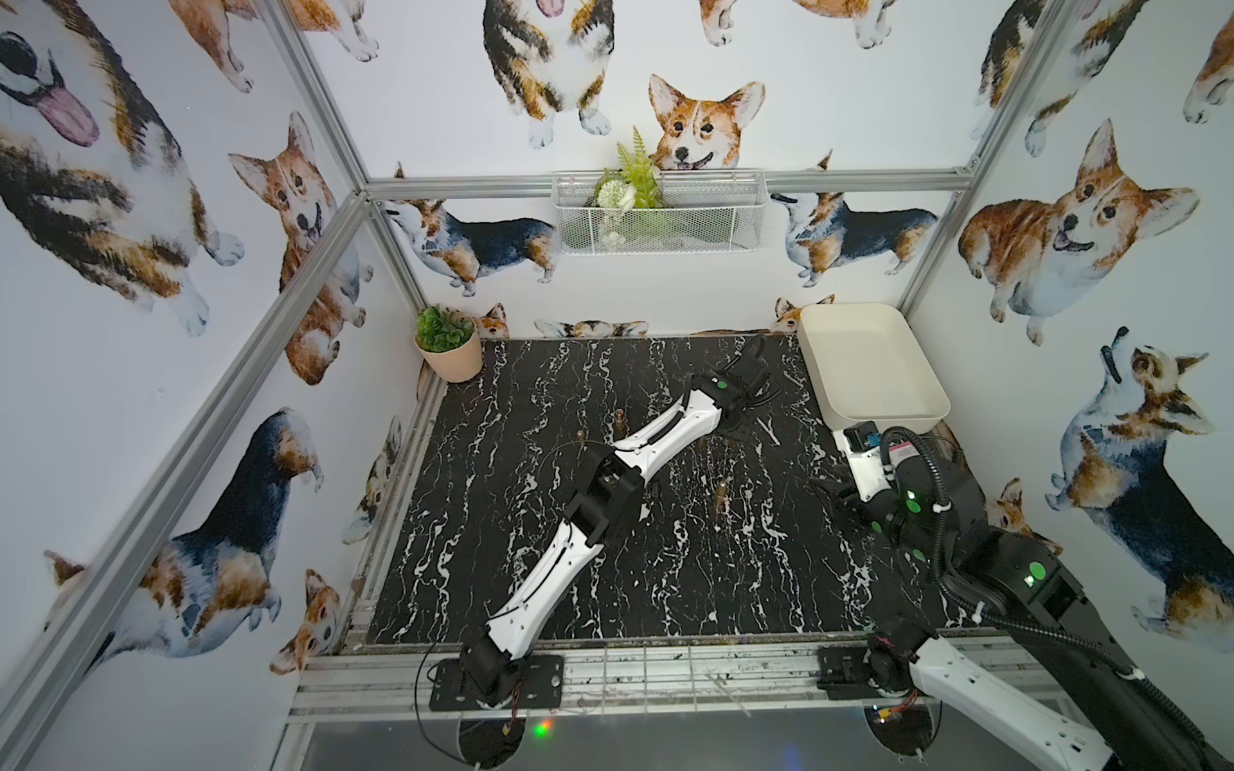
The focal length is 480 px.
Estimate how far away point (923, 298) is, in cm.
115.4
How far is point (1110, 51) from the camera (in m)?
0.693
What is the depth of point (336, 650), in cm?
81.3
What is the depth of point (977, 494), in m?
0.472
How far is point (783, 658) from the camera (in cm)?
77.8
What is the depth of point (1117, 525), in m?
0.697
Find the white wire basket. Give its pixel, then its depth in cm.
(639, 211), 85.6 cm
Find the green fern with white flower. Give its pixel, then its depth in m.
(637, 185), 0.833 m
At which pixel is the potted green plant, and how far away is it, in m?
(448, 340), 1.058 m
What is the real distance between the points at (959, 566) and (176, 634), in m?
0.868
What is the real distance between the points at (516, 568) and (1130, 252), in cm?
107.9
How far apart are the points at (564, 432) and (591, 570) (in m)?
0.311
